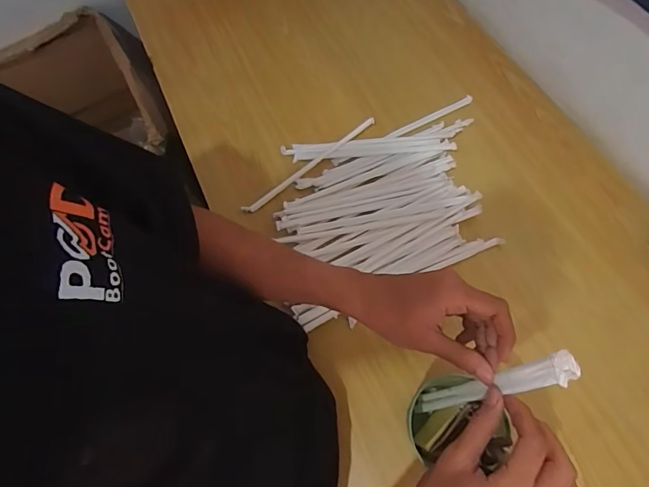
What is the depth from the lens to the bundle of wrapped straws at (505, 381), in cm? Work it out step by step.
Opposite edges: (422, 411), (578, 364)
Actual size across the view: about 14.9 cm
Size in pixels = sqrt((578 - 422)^2 + (411 - 364)^2) = 163 px
Focal length: about 430 px
Distance from the camera = focal length * actual size / size in pixels = 430 * 14.9 / 163 = 39.3 cm
